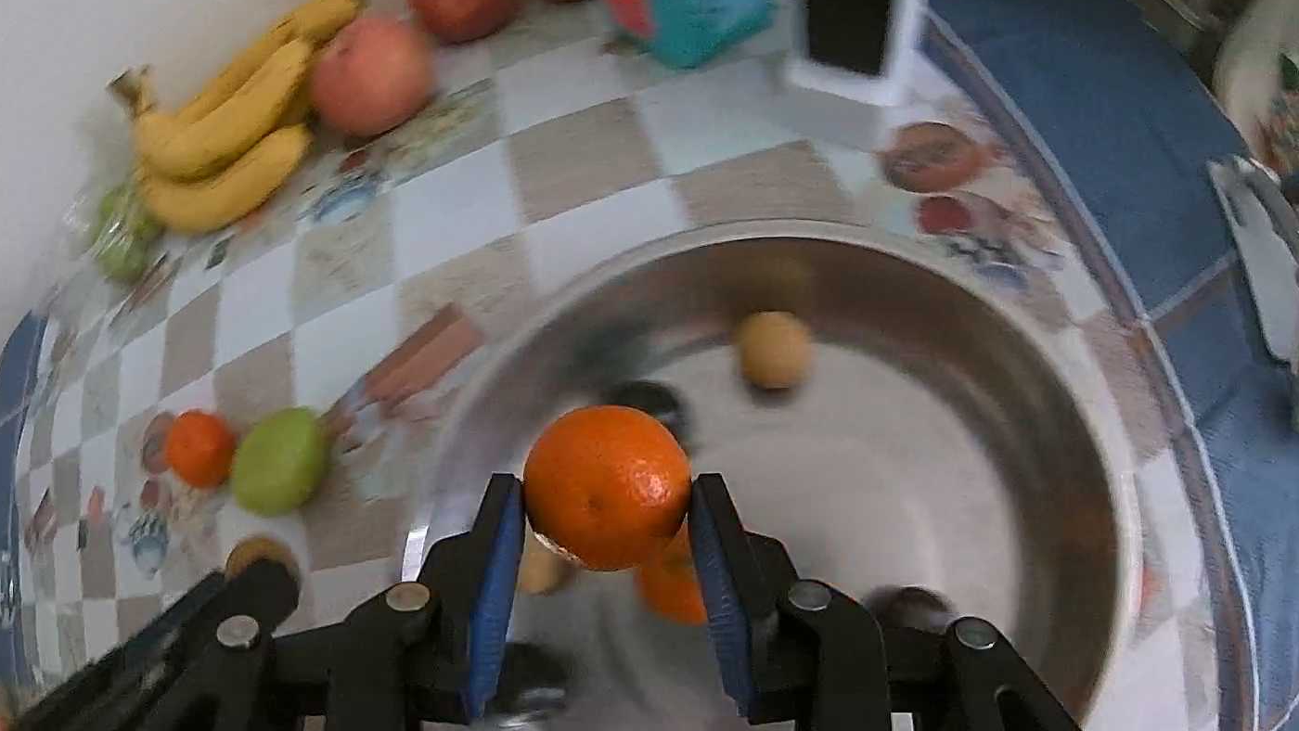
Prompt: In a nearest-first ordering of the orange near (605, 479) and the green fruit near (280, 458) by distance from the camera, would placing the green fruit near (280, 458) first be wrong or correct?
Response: Wrong

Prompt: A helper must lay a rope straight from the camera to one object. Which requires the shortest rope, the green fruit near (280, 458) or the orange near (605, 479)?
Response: The orange

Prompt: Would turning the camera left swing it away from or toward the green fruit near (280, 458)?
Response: Toward

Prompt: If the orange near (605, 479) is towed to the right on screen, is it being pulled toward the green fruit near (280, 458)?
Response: No

